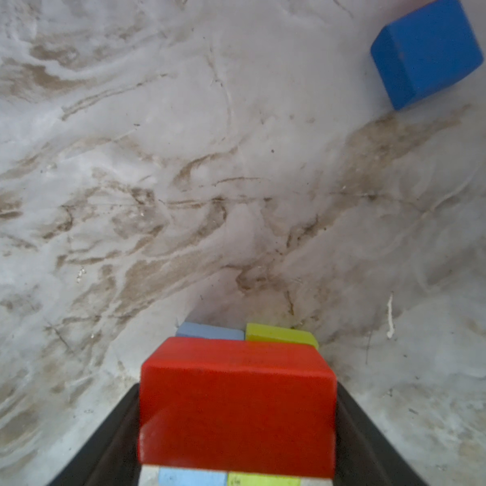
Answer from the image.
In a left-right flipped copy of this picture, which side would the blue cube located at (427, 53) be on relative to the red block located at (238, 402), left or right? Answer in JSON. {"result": "left"}
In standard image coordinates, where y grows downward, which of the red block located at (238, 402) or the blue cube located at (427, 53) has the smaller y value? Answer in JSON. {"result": "the blue cube"}
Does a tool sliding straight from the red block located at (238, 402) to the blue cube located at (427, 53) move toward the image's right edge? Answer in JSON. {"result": "yes"}
